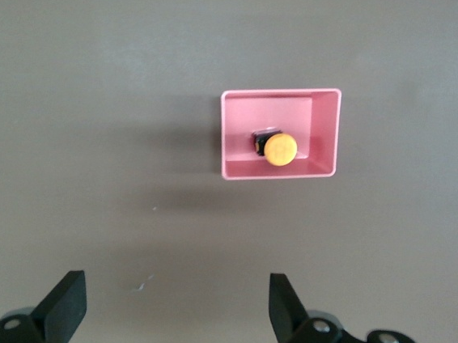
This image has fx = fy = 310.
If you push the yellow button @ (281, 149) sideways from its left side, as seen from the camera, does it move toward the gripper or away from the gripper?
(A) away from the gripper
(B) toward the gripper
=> A
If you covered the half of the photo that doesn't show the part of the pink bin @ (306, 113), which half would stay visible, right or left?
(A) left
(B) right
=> B
